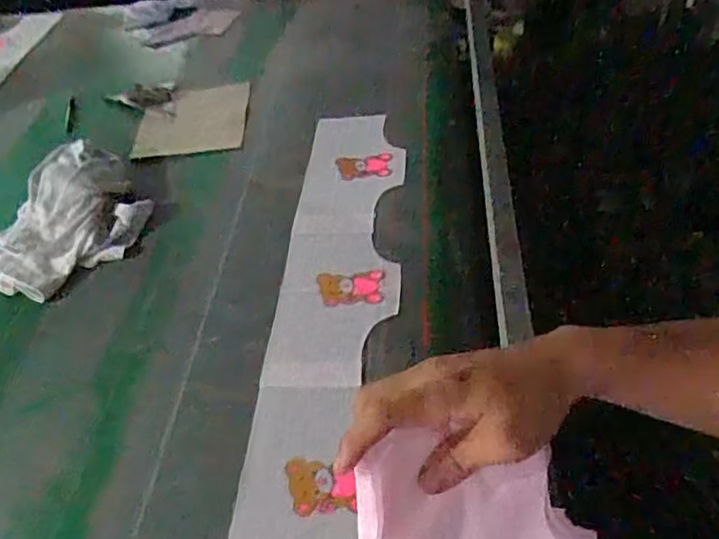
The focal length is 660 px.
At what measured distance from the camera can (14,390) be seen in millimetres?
770

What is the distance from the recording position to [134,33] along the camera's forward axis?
140.1 centimetres

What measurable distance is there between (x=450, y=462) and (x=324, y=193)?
1.972 feet

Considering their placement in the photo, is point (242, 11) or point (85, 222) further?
point (242, 11)

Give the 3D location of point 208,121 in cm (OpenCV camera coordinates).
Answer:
(-27.2, -26.8, 117.0)

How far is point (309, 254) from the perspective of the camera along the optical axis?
863mm

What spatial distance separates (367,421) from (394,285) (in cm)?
45.1

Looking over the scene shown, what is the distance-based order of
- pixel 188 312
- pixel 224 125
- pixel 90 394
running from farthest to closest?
pixel 224 125 → pixel 188 312 → pixel 90 394

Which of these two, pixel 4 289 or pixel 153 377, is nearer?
pixel 153 377

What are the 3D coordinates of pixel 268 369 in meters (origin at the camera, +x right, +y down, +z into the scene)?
(-0.103, 0.114, 0.735)

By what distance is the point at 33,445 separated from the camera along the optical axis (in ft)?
2.336

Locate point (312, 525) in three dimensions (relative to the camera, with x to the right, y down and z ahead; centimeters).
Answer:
(-4.4, 24.1, 61.2)

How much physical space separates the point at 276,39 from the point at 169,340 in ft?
2.711

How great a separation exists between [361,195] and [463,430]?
59.1cm

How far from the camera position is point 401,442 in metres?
0.383

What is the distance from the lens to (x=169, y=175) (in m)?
1.009

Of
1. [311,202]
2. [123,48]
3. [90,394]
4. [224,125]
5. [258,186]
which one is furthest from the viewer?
[123,48]

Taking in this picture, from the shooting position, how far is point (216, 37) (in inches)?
54.42

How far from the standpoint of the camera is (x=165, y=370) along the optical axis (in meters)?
0.768

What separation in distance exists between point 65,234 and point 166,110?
15.03 inches

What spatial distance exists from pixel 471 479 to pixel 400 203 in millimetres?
565

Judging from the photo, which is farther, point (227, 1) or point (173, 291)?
point (227, 1)

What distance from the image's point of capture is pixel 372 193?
0.953m
